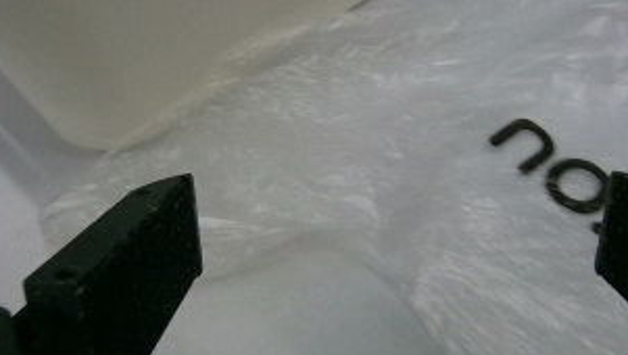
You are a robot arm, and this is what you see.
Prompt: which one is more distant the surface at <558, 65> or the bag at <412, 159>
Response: surface at <558, 65>

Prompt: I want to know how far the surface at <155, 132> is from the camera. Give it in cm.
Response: 20.7

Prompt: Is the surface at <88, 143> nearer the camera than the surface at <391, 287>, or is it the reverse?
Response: surface at <391, 287>

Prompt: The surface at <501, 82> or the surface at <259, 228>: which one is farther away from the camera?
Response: surface at <501, 82>

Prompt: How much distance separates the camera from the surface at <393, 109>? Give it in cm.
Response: 21.4

